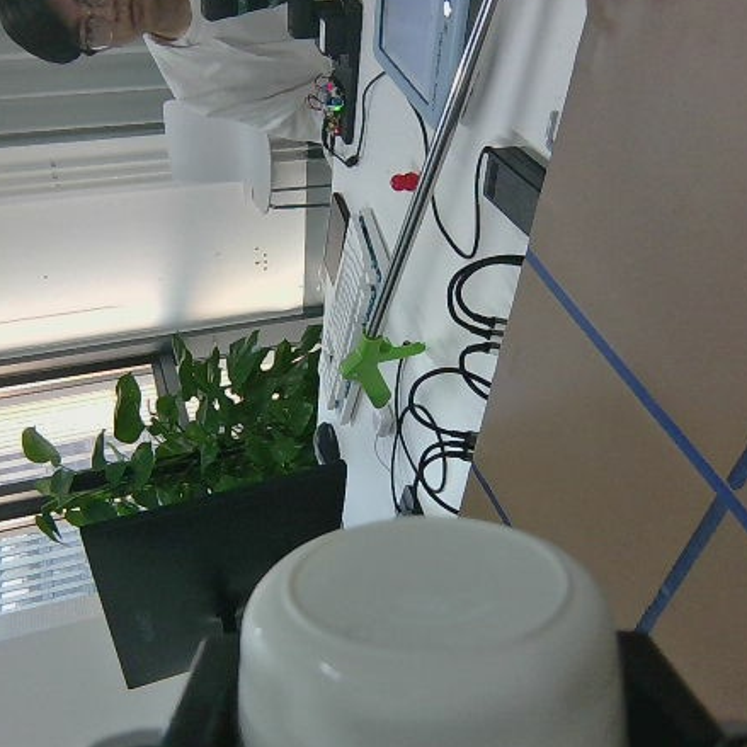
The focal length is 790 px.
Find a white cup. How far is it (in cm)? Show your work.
Position in the image: (424, 654)
Edge pixels: (242, 654), (616, 654)
Apparent span = 616 − 242 = 374 px
Real span ≈ 5.8 cm
Distance = focal length × real span ÷ apparent span = 790 × 5.8 ÷ 374 = 12.3 cm
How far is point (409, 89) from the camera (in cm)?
86.2
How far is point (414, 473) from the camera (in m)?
1.13
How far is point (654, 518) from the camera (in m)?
0.50
